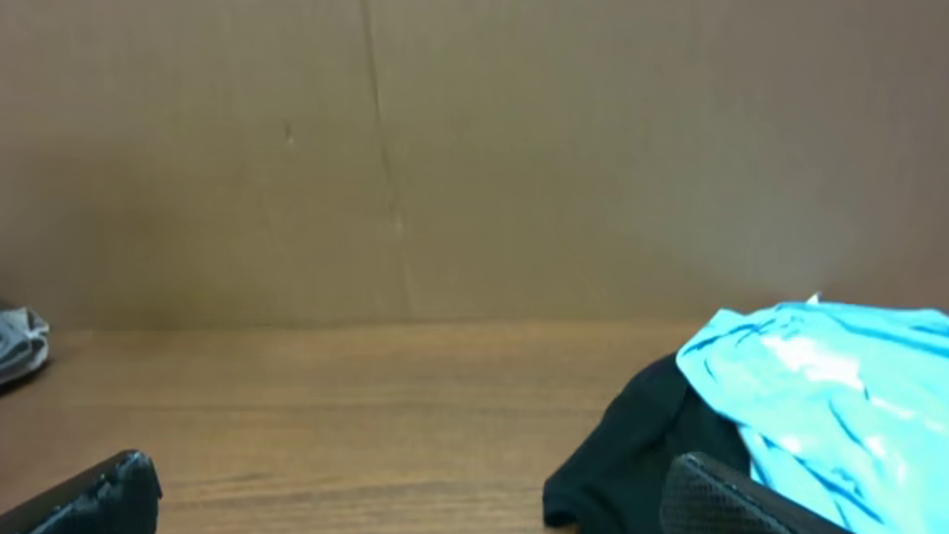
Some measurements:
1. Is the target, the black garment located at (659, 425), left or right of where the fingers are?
right
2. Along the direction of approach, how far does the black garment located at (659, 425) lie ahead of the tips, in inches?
approximately 11.0 in
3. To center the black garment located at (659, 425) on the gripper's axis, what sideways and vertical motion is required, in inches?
7.8 in to the right; 8.5 in down
